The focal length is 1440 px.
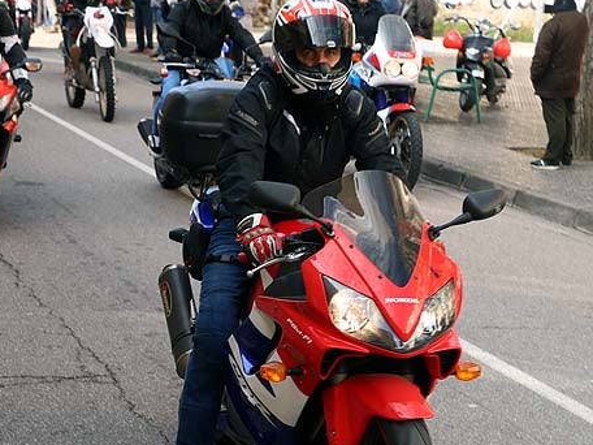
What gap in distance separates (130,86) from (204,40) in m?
9.33

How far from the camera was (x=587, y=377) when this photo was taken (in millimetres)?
6987

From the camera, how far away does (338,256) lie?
4.30 metres

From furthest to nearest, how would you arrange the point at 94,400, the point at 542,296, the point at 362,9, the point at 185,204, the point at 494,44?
the point at 494,44, the point at 362,9, the point at 185,204, the point at 542,296, the point at 94,400

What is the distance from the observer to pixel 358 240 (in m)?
4.31

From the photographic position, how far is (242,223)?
187 inches

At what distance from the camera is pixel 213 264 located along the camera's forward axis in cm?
497

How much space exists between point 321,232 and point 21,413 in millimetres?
2166

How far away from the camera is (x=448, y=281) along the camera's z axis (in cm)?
434

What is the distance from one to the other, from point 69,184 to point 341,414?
8082 millimetres

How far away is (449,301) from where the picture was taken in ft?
14.2

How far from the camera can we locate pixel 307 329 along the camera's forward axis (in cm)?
429

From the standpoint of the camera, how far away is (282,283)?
4491mm

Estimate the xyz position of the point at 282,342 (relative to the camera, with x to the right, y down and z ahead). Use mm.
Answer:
(-43, 376, 4484)

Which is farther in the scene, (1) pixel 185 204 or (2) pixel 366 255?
(1) pixel 185 204

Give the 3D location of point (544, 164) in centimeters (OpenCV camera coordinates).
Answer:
(251, -59, 1454)

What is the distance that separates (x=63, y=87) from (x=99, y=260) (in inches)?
467

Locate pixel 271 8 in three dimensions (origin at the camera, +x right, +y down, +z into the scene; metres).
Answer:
(-0.64, -5.45, 36.71)

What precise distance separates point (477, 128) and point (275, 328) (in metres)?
13.7

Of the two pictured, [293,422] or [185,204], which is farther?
[185,204]

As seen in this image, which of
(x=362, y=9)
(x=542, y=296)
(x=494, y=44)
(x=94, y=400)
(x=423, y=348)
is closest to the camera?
(x=423, y=348)

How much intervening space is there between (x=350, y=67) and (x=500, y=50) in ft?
50.5

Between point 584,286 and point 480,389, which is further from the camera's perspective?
point 584,286
